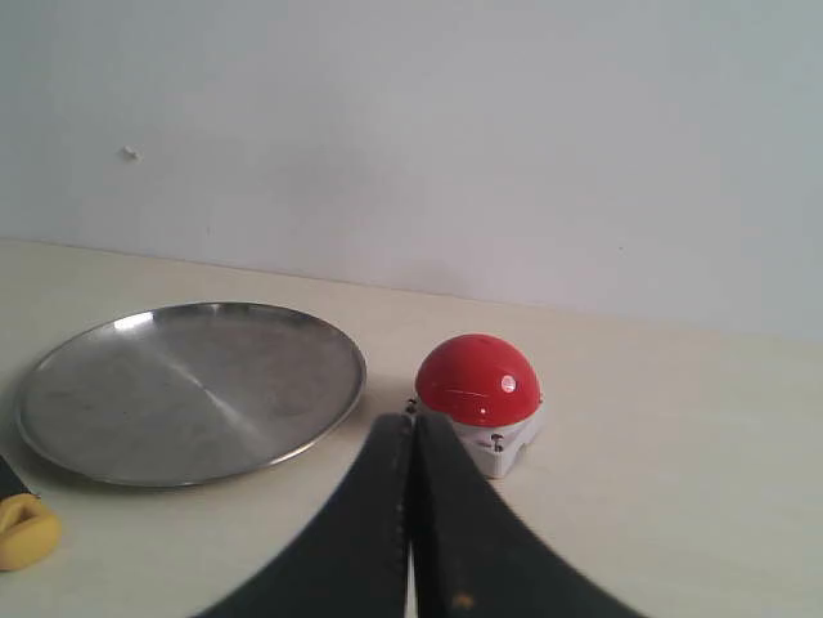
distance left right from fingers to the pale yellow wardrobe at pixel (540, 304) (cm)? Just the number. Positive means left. No pale yellow wardrobe in view.
Looking at the image, how far left or right of the fingertips is the red button at pixel (479, 381) (cm)? Just the number. Use signs: + is left. -4.9
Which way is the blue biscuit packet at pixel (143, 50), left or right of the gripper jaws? No blue biscuit packet in this image.
Is the target, the plate at pixel (79, 438), left or right of where the fingers are? left
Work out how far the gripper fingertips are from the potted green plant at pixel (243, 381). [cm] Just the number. No potted green plant in view.
